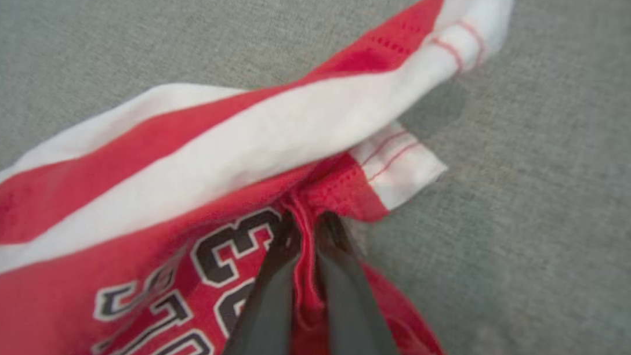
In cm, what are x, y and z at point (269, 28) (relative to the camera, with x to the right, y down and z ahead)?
(-1.7, -5.5, 10.5)

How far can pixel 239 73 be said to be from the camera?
103mm

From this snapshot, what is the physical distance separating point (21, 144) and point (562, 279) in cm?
20.4

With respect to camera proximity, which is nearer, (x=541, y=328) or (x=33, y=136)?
(x=541, y=328)

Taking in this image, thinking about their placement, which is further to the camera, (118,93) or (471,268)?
(118,93)

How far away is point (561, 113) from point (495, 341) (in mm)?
69

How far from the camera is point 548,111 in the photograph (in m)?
0.09

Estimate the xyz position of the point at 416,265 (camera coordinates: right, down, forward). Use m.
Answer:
(0.029, 0.026, 0.085)

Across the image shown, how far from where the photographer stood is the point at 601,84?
8.9 cm

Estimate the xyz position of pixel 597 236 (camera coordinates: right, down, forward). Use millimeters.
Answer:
(78, 16, 80)

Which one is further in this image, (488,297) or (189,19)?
(189,19)

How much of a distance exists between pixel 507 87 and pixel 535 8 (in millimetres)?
31

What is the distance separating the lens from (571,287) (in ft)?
0.26

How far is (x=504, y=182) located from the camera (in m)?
0.09

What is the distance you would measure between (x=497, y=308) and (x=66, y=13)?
205 millimetres

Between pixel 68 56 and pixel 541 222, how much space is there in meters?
0.19

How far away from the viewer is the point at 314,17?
0.340 feet

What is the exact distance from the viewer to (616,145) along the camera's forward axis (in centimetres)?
8.4

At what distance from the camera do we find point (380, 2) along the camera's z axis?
10.2 cm

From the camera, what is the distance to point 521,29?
95mm

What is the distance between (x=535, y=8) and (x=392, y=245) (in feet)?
0.30
